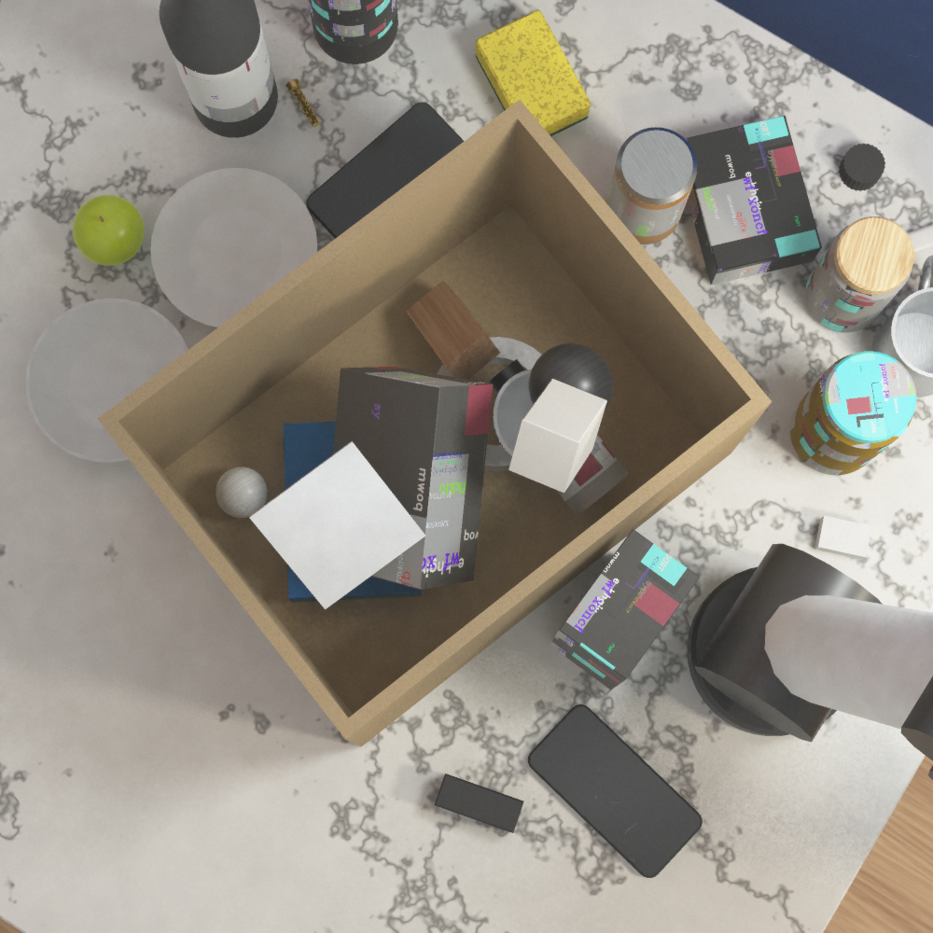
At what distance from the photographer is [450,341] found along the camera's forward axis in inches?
62.47

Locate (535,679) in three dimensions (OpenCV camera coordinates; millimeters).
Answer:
(57, 179, 1603)

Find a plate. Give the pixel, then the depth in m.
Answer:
(95,370), 1.642 m

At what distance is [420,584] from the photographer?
4.832 feet

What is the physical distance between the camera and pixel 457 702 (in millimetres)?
1599

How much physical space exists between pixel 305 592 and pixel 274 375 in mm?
187

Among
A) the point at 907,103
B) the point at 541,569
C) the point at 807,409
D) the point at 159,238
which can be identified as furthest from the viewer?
the point at 907,103

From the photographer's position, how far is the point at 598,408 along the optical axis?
144.6cm

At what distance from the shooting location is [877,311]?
5.210 feet

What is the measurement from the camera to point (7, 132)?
5.521 feet

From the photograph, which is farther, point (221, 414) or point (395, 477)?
point (221, 414)

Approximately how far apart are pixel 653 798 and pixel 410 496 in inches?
13.22

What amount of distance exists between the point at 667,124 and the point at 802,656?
0.54 meters

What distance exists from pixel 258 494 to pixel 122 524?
0.13m

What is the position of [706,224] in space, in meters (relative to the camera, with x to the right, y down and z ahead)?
(0.204, -0.205, 1.622)

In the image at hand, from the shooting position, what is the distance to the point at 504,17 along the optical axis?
170.2 cm

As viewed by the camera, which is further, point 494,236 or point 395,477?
point 494,236

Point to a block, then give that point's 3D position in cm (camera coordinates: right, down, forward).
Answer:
[479, 802], at (1.0, 27.4, 155.9)

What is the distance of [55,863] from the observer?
1576 millimetres
